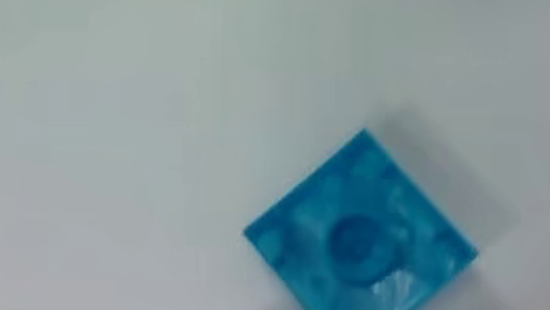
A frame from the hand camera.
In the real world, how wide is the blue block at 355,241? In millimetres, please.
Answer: Approximately 29 millimetres.
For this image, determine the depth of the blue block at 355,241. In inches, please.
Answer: Approximately 9.1 inches.
